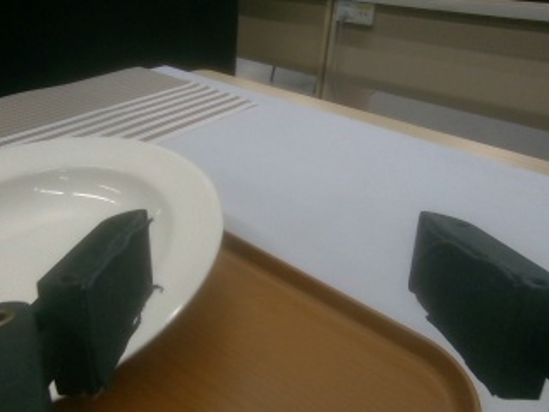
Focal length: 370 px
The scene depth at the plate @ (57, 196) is 259 mm.
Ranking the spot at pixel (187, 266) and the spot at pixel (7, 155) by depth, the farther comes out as the spot at pixel (7, 155).
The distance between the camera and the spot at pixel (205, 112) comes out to 516 mm.
